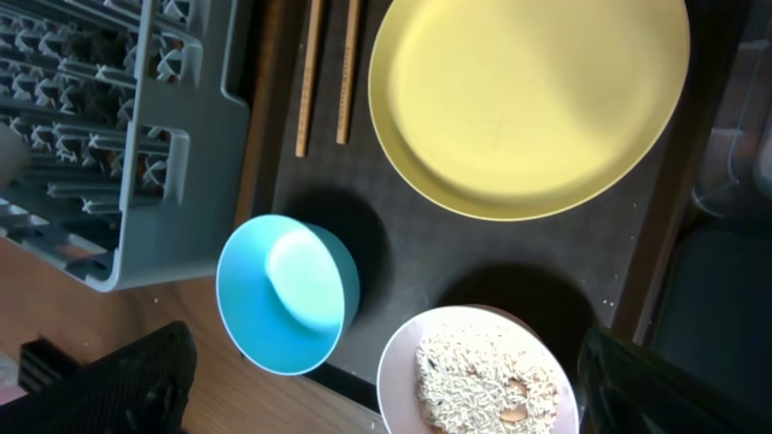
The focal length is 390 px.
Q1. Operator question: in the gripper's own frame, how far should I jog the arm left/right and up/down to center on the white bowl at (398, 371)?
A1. Move 11 millimetres right and 147 millimetres down.

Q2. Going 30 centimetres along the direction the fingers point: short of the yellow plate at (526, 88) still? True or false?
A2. false

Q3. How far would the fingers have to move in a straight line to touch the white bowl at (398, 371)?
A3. About 200 millimetres from the white bowl at (398, 371).

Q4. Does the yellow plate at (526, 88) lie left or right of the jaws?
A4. Should be right.

